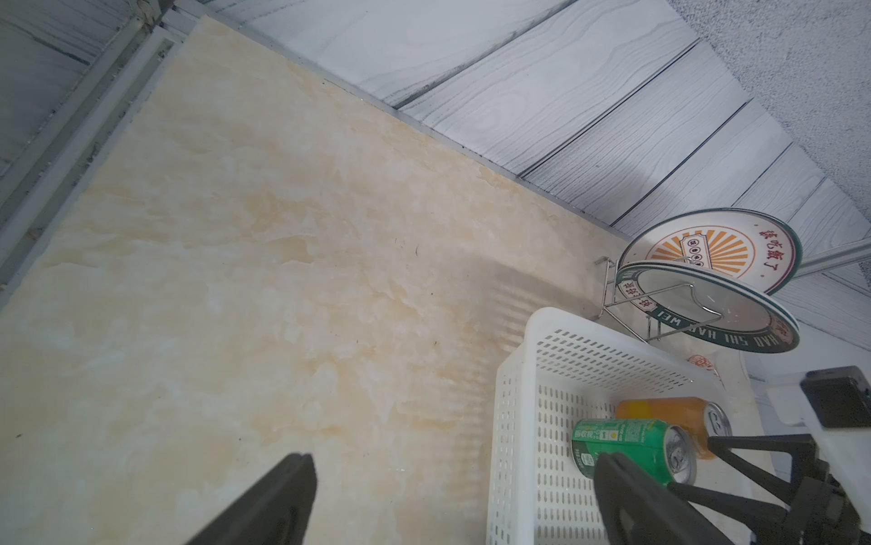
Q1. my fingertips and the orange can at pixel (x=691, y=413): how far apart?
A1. 386 mm

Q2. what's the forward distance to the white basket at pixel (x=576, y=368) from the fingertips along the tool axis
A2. 231 mm

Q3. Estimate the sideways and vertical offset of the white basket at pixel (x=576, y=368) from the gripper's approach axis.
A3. 162 mm to the right, 167 mm down

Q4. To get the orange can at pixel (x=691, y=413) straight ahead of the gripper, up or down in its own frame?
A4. down

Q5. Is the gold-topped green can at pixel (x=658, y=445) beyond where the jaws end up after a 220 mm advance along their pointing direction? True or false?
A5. false

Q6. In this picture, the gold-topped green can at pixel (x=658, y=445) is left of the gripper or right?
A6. right

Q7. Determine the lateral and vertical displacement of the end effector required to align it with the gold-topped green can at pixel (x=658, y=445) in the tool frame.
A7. 206 mm to the right, 174 mm down

